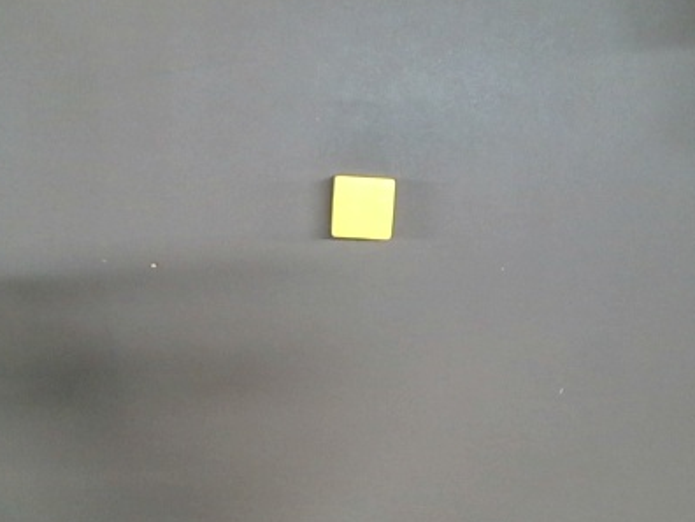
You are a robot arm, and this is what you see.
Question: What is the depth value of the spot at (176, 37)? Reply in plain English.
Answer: It's about 576 mm away.

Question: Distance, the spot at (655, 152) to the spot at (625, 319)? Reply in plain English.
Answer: 148 mm

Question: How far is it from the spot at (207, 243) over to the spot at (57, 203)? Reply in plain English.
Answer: About 139 mm, straight-line.

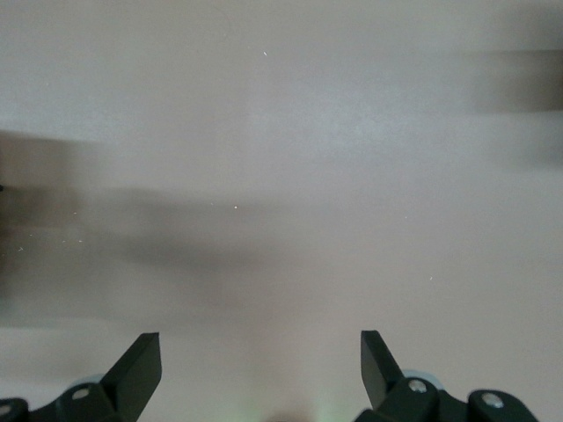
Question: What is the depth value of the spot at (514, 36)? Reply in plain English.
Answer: It's about 558 mm away.

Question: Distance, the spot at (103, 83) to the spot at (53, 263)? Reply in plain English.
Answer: 364 mm

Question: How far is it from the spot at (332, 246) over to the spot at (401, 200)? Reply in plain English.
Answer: About 150 mm, straight-line.

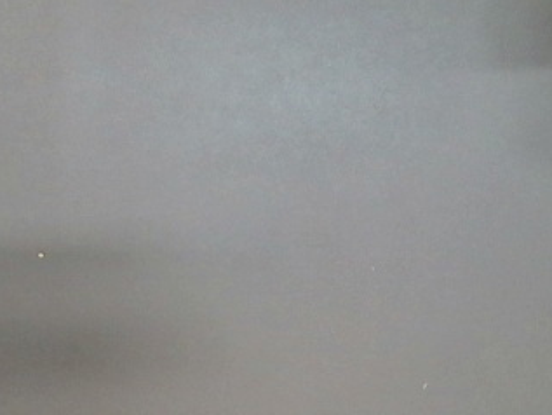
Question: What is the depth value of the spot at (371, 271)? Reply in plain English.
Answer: It's about 652 mm away.

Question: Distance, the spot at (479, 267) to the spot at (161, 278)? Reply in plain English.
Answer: 301 mm

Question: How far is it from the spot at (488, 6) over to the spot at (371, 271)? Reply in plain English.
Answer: About 259 mm, straight-line.

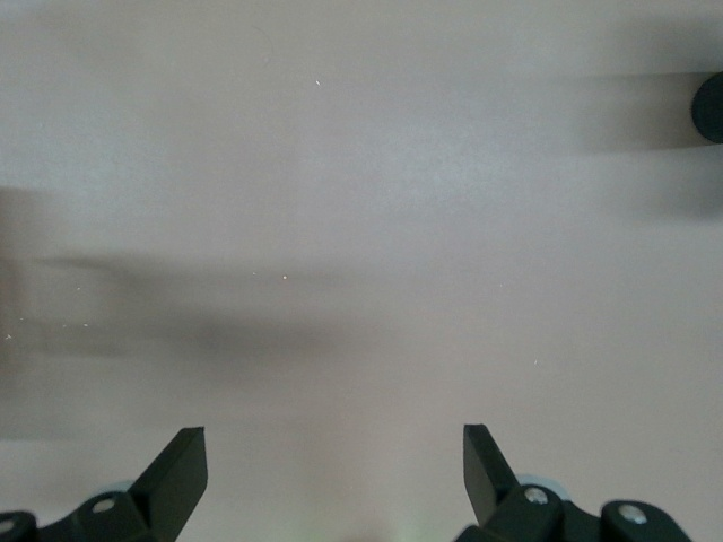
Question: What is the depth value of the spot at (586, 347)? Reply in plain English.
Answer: It's about 640 mm away.

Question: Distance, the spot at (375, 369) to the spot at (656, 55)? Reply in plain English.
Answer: 576 mm

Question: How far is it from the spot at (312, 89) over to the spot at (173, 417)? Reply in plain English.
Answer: About 533 mm, straight-line.

